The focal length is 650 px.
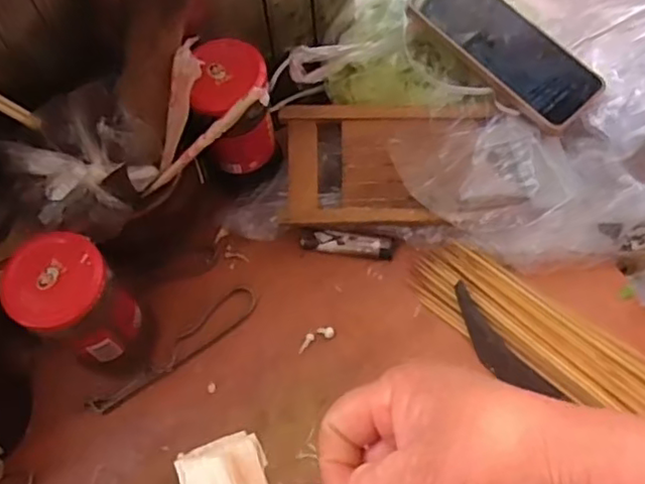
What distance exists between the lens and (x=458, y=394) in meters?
0.271

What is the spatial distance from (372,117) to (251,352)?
210 millimetres

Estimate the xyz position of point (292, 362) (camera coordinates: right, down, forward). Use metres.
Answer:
(-0.023, 0.093, 0.504)

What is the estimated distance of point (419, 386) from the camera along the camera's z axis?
279 millimetres

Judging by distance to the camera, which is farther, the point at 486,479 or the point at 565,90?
the point at 565,90

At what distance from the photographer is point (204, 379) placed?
20.04 inches

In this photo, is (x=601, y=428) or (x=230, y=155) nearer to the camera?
(x=601, y=428)

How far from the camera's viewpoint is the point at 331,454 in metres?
0.301

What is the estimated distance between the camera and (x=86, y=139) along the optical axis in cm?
43.2

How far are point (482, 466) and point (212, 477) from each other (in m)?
0.108

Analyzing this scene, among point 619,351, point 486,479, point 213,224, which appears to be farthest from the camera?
point 213,224

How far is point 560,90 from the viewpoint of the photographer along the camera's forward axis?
51.7 cm

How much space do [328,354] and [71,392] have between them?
0.202 meters

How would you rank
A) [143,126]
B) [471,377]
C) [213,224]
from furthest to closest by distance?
[213,224]
[143,126]
[471,377]

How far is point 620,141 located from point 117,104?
1.246 feet

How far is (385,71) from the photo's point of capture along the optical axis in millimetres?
544

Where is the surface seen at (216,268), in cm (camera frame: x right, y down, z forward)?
(-8.9, 2.2, 54.5)

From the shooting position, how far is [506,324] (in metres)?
0.506

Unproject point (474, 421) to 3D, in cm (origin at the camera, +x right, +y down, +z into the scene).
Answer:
(6.1, 7.2, 26.0)

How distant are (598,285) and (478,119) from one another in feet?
0.556

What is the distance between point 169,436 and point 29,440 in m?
0.107

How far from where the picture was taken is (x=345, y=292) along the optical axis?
536 mm

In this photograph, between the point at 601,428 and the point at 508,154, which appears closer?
the point at 601,428
